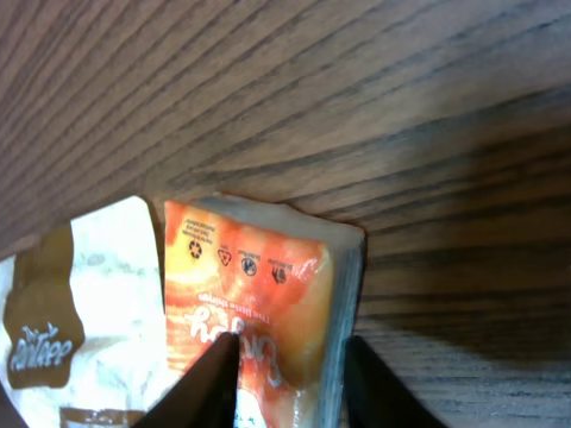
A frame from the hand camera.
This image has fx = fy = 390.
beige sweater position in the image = No beige sweater in this image.
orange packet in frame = Yes.
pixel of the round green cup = No round green cup visible.
